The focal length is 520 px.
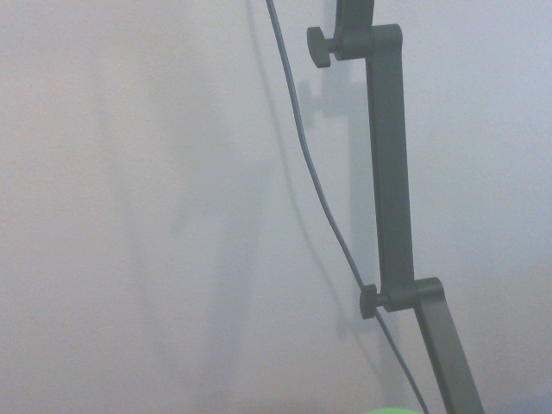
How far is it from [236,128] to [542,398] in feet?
1.832

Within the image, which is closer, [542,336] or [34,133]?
[34,133]

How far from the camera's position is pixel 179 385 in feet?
2.009

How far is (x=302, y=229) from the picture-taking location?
56.6 cm

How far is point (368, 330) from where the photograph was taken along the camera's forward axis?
62.7 centimetres

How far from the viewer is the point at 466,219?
0.596m

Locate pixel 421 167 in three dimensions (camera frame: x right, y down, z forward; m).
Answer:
(0.159, -0.049, 0.565)

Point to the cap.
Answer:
(393, 410)

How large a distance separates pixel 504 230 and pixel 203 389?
397 mm

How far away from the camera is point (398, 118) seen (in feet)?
1.369

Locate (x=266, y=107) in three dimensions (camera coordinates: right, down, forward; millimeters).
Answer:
(-8, -105, 515)

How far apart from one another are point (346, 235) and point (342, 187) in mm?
56

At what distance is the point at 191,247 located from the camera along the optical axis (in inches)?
21.80

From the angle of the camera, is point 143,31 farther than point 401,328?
No

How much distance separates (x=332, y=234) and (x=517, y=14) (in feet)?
0.946

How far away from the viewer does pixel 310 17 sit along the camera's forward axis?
0.488 meters

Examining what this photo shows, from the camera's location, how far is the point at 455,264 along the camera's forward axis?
615 mm
